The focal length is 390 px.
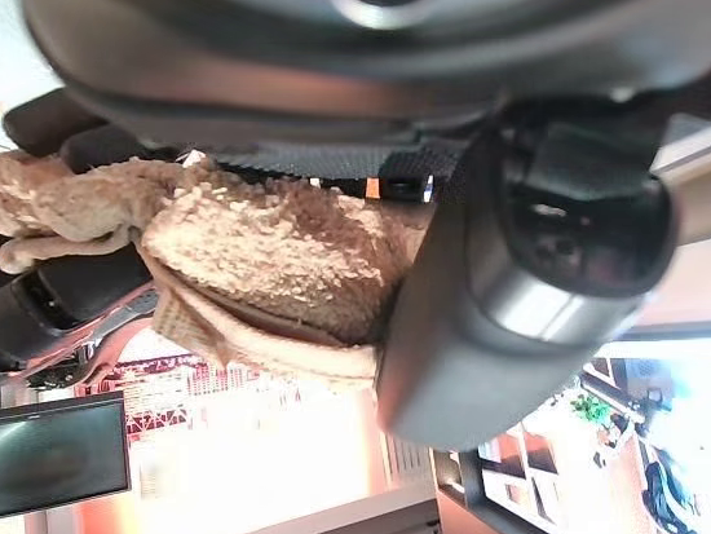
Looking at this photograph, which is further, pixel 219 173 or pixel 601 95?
pixel 219 173

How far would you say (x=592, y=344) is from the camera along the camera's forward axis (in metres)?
0.061

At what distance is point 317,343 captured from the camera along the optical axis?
90 millimetres

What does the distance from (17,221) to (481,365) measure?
139mm

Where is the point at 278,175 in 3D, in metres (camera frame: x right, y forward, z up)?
(-0.016, 0.084, 0.019)

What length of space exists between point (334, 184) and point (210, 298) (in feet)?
0.133

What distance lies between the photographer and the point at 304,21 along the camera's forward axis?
0.044 meters

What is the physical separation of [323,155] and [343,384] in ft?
0.186

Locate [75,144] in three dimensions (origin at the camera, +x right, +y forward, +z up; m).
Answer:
(-0.087, 0.126, 0.038)

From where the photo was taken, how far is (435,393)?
3.05 inches

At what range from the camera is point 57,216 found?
0.110 metres

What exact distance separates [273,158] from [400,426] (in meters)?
0.066

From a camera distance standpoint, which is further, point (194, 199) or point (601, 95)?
point (194, 199)

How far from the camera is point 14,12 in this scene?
13.59 inches

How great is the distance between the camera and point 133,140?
12.5cm

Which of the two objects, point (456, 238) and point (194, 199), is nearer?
point (456, 238)

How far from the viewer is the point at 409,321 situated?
0.262 ft
